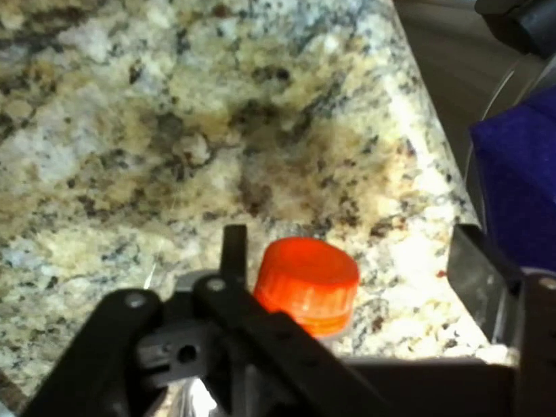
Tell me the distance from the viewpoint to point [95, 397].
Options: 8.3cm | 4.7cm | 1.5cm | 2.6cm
8.3cm
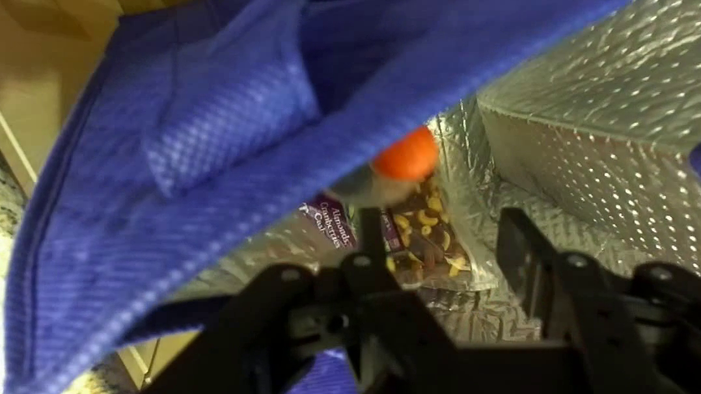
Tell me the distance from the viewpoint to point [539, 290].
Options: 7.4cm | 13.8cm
13.8cm
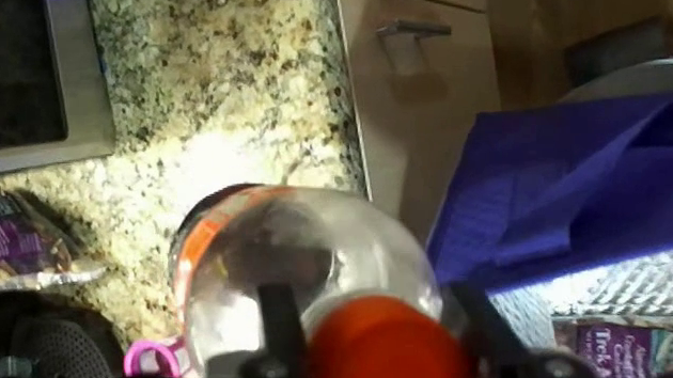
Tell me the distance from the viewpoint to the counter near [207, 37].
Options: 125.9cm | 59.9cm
59.9cm
